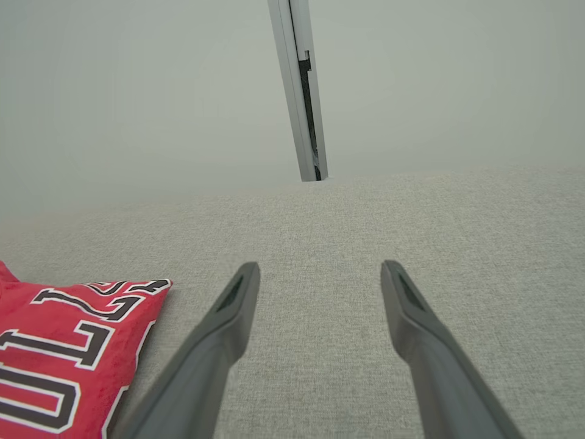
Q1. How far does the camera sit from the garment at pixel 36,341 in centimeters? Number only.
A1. 17

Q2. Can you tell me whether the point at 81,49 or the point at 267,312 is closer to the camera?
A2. point at 267,312

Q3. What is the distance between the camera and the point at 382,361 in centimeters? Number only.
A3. 18

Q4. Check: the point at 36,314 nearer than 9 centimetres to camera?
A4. nope

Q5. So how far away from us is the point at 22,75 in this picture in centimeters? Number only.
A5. 62

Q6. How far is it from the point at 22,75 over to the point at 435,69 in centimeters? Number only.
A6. 82

